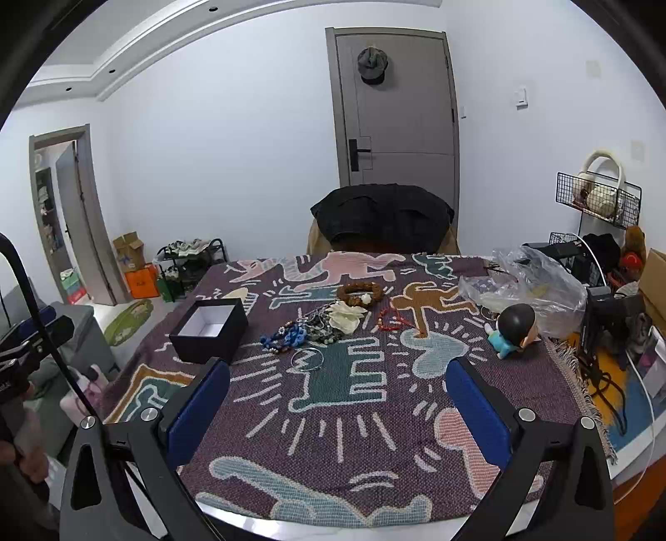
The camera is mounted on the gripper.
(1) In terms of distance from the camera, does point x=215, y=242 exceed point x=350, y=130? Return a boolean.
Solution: true
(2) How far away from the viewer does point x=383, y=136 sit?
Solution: around 1.55 metres
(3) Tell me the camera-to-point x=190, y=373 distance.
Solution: around 0.36 metres
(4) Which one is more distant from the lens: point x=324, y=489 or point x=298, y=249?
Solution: point x=298, y=249
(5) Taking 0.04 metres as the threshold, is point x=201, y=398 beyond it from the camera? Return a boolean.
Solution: true
